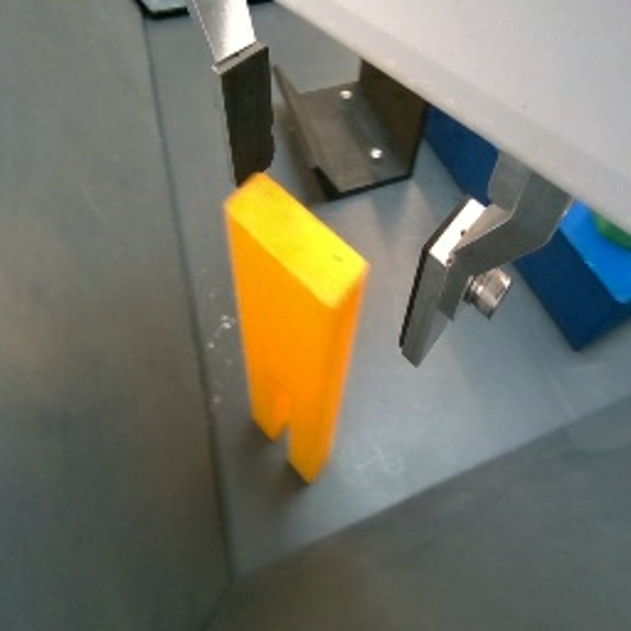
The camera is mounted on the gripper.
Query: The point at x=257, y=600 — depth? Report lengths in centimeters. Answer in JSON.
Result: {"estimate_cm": 20.1}
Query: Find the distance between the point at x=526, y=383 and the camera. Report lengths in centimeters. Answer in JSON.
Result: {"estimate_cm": 28.5}
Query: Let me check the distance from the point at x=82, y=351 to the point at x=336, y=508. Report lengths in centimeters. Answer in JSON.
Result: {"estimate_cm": 16.5}
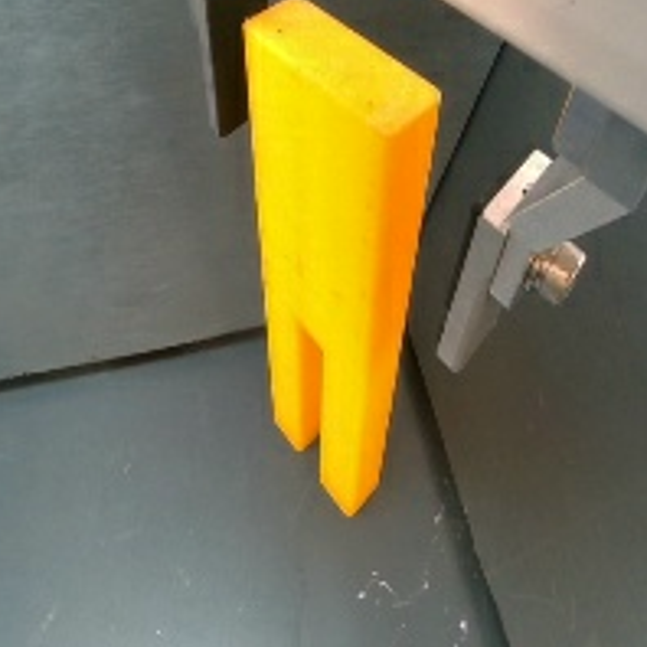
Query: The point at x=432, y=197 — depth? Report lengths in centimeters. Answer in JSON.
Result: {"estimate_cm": 27.6}
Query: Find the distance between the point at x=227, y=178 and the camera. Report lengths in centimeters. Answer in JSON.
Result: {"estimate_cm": 25.4}
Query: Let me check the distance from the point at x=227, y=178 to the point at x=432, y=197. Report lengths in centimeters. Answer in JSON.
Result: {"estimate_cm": 10.9}
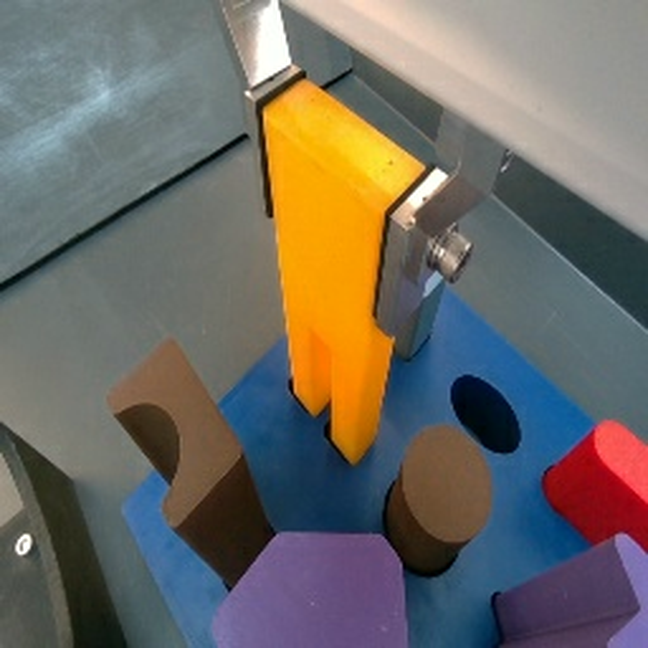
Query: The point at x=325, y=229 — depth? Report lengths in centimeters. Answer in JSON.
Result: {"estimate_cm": 13.0}
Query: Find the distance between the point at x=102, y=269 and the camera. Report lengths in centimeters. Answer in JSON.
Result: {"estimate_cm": 36.5}
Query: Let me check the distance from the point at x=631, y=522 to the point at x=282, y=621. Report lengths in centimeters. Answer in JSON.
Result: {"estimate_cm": 17.2}
